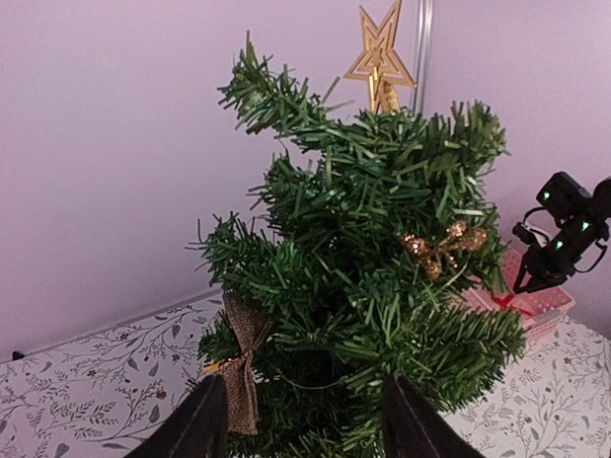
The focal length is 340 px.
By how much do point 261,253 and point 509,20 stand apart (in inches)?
29.96

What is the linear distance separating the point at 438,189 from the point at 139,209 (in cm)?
47.6

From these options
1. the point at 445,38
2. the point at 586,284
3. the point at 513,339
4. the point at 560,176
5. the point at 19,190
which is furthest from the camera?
the point at 445,38

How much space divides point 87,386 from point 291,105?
0.498 meters

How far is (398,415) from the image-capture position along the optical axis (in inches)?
3.19

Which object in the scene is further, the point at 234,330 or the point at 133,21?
the point at 133,21

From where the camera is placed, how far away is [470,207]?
16.6cm

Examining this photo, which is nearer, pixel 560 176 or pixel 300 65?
pixel 560 176

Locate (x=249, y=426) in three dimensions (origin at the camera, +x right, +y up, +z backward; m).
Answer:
(-0.030, -0.107, -0.159)

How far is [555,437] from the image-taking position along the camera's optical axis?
0.330m

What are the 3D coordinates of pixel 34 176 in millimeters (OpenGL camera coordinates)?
(-387, 73, -368)

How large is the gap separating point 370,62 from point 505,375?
51.5cm

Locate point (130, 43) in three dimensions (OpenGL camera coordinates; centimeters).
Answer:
(-25.0, 26.3, -38.6)

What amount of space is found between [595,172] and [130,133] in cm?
86.1

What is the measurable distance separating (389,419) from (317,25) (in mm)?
645

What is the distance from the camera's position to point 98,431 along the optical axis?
0.335 metres

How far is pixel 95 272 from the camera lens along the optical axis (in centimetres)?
48.3

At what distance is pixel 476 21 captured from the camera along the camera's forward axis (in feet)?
2.018

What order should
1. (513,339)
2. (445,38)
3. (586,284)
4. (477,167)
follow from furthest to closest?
(445,38) → (586,284) → (513,339) → (477,167)

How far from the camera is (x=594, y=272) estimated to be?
0.548 metres

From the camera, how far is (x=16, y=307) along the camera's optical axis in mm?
403

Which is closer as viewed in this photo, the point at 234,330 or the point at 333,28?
the point at 234,330

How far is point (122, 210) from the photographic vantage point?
18.88 inches
